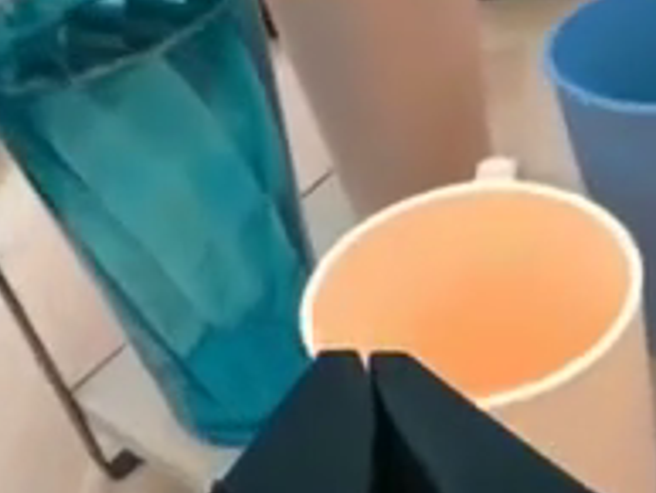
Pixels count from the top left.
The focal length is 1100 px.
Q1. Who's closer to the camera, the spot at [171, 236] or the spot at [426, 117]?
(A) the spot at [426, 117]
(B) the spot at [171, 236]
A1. B

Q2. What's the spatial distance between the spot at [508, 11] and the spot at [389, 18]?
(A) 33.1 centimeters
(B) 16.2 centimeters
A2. A

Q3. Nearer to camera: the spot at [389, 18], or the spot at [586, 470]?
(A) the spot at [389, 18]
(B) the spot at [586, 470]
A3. B

